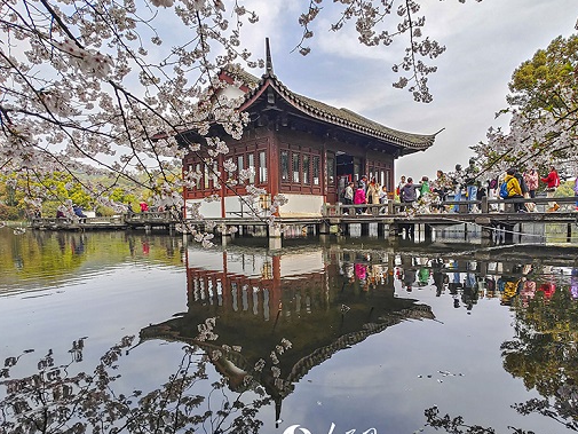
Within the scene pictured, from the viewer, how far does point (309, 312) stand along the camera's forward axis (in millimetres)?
4466

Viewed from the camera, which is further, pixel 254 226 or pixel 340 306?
pixel 254 226

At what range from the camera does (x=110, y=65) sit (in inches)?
76.7

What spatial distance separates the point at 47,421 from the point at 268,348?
176 cm

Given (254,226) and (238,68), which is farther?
(254,226)

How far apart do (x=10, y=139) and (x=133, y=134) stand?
2162mm

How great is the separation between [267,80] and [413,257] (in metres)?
6.99

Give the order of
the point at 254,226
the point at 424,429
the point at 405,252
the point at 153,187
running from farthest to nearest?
the point at 254,226 → the point at 405,252 → the point at 153,187 → the point at 424,429

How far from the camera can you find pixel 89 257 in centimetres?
1112

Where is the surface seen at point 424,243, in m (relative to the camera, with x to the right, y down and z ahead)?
(5.13, 0.98, 12.37)

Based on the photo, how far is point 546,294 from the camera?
487 centimetres

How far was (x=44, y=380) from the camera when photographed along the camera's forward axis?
285 centimetres

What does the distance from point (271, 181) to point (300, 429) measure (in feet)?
36.4

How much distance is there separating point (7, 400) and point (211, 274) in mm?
4752

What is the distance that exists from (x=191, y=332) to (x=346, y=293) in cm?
251

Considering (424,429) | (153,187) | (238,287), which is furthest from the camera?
(238,287)

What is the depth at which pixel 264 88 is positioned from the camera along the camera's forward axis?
35.1 ft

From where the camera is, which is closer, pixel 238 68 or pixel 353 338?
pixel 353 338

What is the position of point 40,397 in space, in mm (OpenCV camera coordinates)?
(-1873, 1363, 2591)

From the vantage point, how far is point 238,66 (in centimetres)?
419

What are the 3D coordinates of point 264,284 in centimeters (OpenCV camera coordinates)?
(-44, 125, 620)

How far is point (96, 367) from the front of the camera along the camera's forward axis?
10.1ft

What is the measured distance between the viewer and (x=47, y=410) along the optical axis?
2419mm
